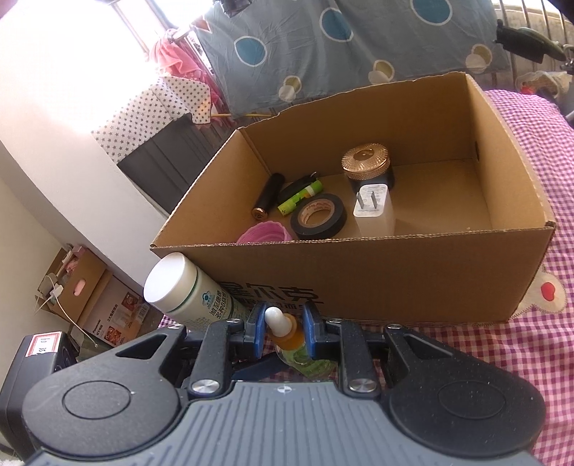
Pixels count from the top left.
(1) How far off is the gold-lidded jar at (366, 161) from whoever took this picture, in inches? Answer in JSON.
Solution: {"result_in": 10.8}
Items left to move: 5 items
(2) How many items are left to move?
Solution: There are 5 items left to move.
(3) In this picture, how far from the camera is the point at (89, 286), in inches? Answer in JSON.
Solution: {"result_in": 31.2}
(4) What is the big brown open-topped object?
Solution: It is a cardboard box.
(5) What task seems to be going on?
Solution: Moving small items into or out of a box
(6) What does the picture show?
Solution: A black gripper holds an item in front of an open cardboard box containing small objects, on a table with a pink checked cloth.
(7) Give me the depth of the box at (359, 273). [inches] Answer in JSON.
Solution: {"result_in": 5.9}
